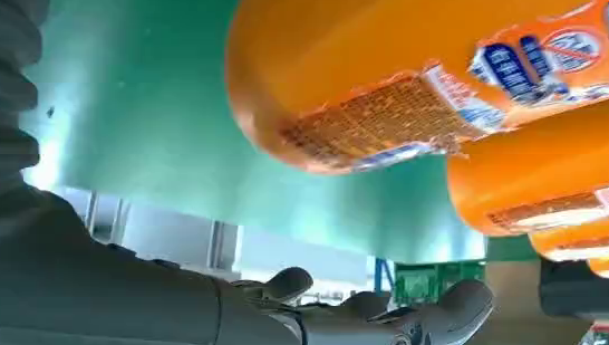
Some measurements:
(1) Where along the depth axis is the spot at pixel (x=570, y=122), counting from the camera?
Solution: ~23.0 centimeters
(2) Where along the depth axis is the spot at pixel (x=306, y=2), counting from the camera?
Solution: ~15.8 centimeters
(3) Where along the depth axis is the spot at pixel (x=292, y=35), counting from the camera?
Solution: ~16.1 centimeters
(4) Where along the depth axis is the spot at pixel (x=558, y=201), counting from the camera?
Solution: ~24.6 centimeters
